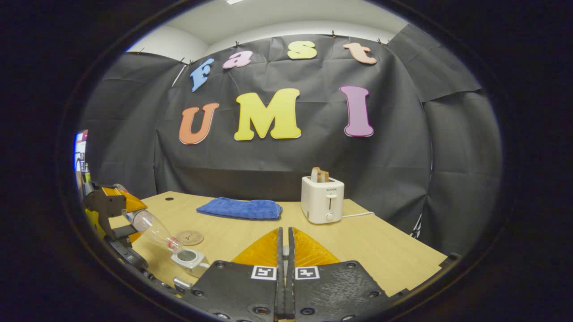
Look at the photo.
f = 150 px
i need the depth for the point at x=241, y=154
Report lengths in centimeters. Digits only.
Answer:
75.0
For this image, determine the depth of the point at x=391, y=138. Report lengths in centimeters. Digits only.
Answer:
56.4
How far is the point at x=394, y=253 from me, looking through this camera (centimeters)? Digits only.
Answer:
23.8
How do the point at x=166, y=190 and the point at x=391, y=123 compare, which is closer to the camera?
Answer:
point at x=391, y=123
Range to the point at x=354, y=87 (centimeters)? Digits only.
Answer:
56.3
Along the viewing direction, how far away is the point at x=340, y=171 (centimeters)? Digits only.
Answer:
67.6
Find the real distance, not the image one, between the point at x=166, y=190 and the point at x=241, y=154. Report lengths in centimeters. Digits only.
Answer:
78.6
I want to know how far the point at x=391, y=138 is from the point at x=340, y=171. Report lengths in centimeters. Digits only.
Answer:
32.9
